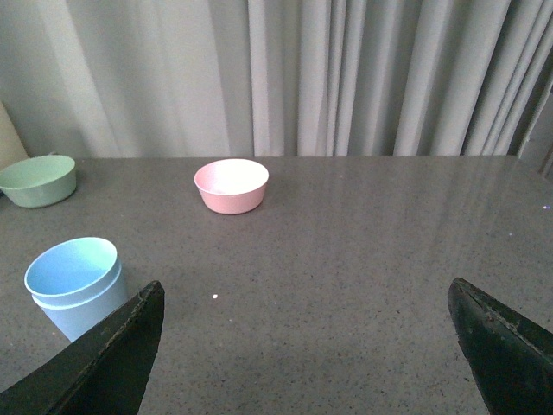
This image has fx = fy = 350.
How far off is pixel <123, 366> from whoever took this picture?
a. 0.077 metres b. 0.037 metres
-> a
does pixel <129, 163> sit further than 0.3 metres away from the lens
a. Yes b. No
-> a
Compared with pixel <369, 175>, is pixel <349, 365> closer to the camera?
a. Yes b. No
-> a
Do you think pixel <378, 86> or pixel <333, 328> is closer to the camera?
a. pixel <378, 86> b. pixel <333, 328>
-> b
